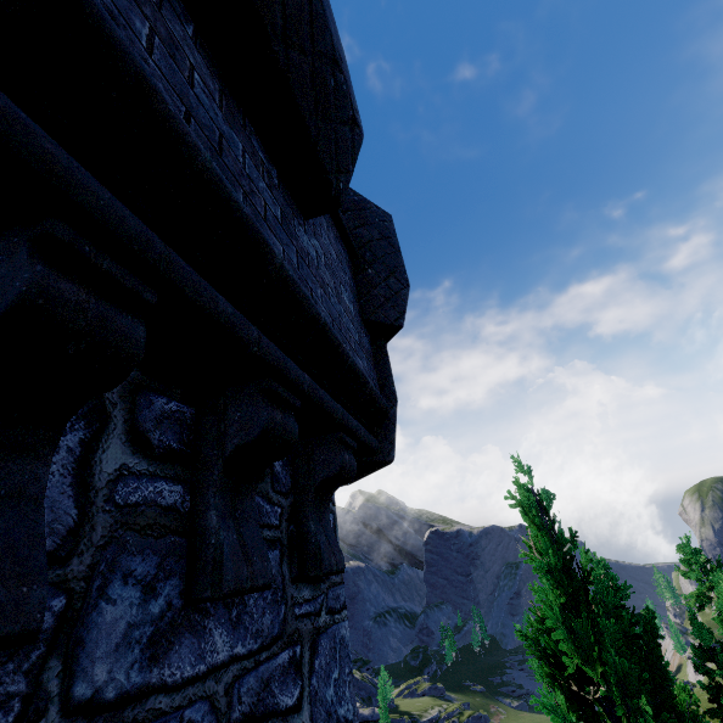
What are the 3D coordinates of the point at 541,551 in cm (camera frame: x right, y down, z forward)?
(290, 307, 623)

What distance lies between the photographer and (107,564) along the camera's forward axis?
1214mm

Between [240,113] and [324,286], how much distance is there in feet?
3.63

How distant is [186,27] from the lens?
157 centimetres

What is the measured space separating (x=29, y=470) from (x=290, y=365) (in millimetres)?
1073

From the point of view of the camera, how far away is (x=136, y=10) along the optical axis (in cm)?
123

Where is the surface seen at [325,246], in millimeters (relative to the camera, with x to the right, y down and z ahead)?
(-282, -914, 3096)

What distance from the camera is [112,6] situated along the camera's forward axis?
1.11 meters

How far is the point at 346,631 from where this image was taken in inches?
111

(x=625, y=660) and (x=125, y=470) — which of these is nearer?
(x=125, y=470)

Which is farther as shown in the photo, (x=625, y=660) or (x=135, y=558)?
(x=625, y=660)

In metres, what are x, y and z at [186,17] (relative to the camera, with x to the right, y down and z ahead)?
(-0.71, -1.40, 1.59)

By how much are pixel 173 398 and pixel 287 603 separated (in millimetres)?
1318

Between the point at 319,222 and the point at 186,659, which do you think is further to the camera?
the point at 319,222

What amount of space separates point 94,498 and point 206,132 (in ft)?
4.42

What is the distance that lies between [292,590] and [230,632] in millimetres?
621

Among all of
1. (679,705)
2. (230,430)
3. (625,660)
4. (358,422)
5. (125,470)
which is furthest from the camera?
(679,705)

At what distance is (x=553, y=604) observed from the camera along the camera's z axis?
5.47m

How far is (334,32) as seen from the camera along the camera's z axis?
2.29 meters

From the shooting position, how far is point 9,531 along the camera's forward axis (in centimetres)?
86

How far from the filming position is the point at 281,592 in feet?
6.97

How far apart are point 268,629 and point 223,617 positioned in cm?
39

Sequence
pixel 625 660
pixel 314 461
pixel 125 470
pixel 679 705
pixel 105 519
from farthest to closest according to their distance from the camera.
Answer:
pixel 679 705, pixel 625 660, pixel 314 461, pixel 125 470, pixel 105 519
